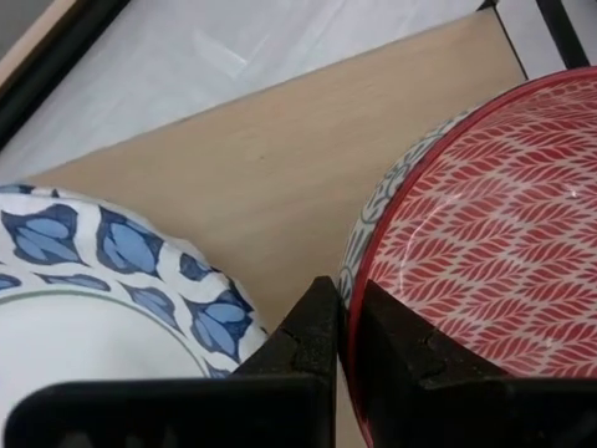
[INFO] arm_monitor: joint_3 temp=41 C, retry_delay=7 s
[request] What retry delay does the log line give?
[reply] The log line gives a retry delay of 7 s.
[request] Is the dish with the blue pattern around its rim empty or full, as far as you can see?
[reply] The part of it that I can see is empty.
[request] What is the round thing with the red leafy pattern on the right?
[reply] It looks like a patterned bowl with a red rim.
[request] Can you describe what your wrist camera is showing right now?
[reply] I see a light wooden surface with a white dish on the left that has blue petal-like shapes around its rim, and a red and white patterned bowl on the right. My dark gripper is at the bottom of the view, with its fingers at the edge of the bowl on the right. Some pale, shiny material and dark bars are visible beyond the wood.
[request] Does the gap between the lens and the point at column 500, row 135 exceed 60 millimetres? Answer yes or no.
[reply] Yes.
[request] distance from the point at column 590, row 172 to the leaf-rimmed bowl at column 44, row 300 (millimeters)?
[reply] 192
